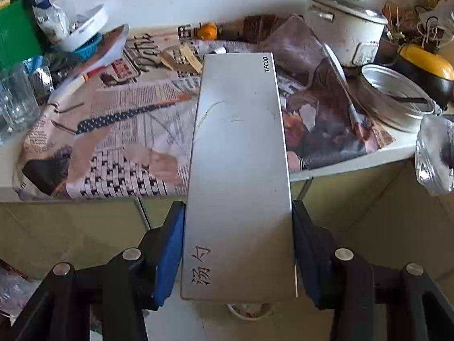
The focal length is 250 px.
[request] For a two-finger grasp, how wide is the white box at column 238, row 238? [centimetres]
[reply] 4.6 centimetres
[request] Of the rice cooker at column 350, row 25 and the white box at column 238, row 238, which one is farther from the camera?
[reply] the rice cooker
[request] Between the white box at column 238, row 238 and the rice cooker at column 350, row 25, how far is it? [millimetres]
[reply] 606 millimetres
